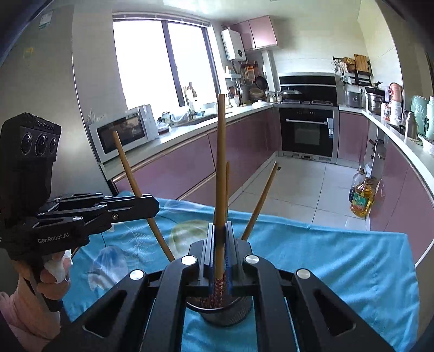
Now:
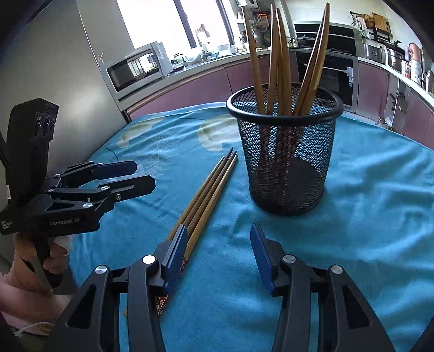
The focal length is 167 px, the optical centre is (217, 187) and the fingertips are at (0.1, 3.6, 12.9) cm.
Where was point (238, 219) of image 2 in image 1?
[189, 325]
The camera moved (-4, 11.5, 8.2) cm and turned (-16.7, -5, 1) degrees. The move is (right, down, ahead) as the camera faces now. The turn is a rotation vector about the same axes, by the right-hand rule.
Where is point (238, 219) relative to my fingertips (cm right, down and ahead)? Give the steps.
In image 1: (189, 325)
Lens distortion: too large to triangulate
Estimated depth ≈ 15.8 cm
Right of the camera = (x − centre x) × depth / focal length = (238 − 217) × 15.8 / 167 = 2.0 cm
Down from the camera = (y − centre y) × depth / focal length = (219 − 187) × 15.8 / 167 = 3.0 cm
From the fingertips = (right, down, depth) − fingertips = (2.0, 3.0, 15.8) − (0.1, 3.6, 12.9) = (1.9, -0.6, 2.9) cm
Would closing now pinch that exact spot? no
